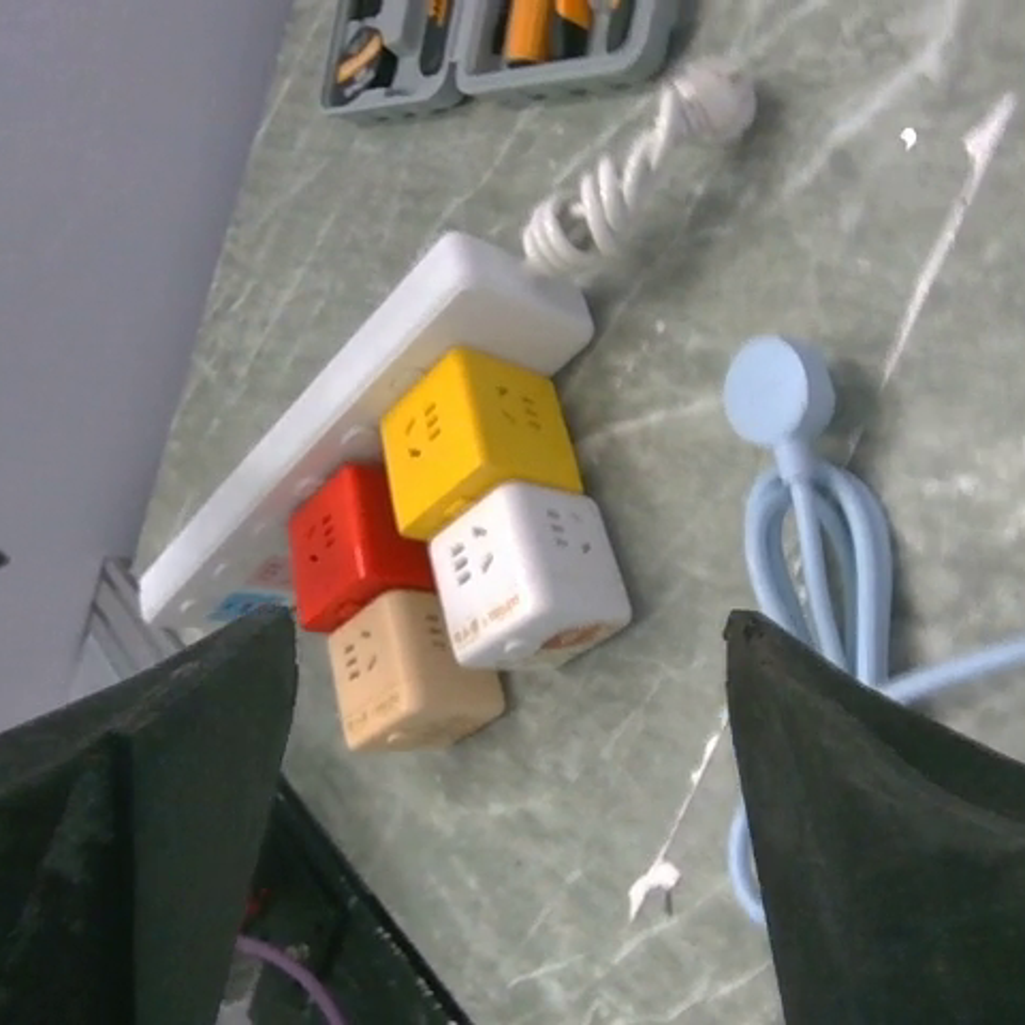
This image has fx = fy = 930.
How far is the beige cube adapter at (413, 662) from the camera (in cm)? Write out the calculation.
Actual span ≈ 7.3 cm
Endpoints: (399, 591), (430, 748)
Apparent span = sqrt((430 - 399)^2 + (748 - 591)^2) = 160 px
Distance = focal length * actual span / apparent span = 930 * 7.3 / 160 = 42.4 cm
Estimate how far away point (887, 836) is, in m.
0.08
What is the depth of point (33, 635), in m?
0.73
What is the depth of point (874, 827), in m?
0.08
